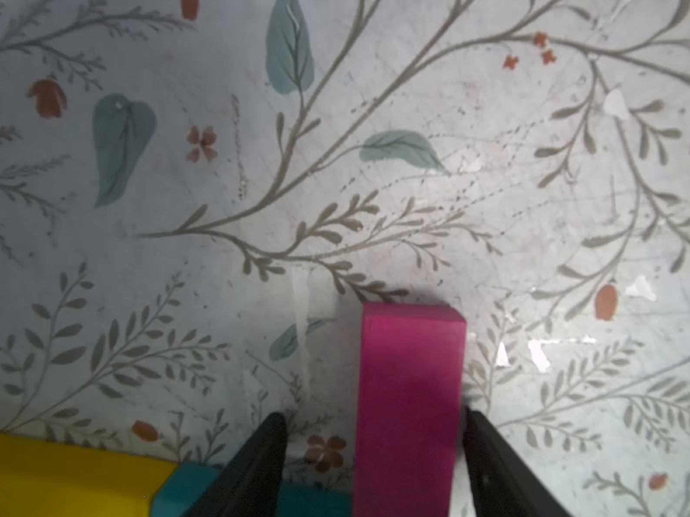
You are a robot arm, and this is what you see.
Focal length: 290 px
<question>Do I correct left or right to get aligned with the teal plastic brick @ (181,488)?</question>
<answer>left</answer>
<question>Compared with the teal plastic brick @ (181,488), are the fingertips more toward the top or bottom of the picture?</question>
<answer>top</answer>
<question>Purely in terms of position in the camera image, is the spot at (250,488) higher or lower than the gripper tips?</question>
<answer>lower</answer>
